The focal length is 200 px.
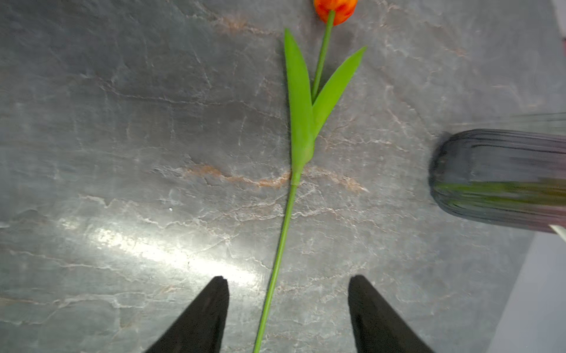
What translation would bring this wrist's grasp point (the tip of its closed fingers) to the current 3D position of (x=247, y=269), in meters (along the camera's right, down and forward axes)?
(-0.033, 0.027, 0.077)

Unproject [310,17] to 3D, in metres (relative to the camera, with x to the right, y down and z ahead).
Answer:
(0.020, -0.119, 0.161)

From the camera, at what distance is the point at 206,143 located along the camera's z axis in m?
0.145

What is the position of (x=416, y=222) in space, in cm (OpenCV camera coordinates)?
(17.0, 5.9, 25.7)

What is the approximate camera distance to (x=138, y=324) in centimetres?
14.5

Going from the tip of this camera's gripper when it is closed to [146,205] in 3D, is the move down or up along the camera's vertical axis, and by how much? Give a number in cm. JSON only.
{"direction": "up", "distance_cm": 3.0}

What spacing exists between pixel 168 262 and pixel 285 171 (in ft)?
0.362

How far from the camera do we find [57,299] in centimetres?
12.4

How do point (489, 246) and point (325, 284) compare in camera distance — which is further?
point (489, 246)

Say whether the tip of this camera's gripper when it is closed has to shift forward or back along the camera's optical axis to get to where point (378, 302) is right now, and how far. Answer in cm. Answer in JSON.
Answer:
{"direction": "back", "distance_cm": 2.2}

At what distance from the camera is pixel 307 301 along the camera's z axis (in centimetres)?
20.4

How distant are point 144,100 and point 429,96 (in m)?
0.283

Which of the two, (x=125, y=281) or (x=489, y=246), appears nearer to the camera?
(x=125, y=281)

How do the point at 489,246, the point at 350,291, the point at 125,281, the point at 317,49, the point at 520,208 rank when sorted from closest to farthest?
the point at 350,291, the point at 125,281, the point at 317,49, the point at 520,208, the point at 489,246

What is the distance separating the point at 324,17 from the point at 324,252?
0.196 m

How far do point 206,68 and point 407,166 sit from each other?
9.01 inches

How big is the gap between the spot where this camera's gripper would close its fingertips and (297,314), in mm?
135

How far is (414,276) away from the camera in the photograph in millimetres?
272

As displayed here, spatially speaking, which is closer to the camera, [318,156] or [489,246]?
[318,156]

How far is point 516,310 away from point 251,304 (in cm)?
59.1

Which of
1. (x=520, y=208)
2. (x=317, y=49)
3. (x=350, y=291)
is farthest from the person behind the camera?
(x=520, y=208)

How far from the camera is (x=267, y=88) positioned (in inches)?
6.14

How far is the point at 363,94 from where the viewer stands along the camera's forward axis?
0.633ft

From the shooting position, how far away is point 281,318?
0.194 meters

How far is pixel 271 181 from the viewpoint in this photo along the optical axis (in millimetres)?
169

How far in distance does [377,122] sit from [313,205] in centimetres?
10.5

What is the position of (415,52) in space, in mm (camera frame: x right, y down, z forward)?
(139, -122, 212)
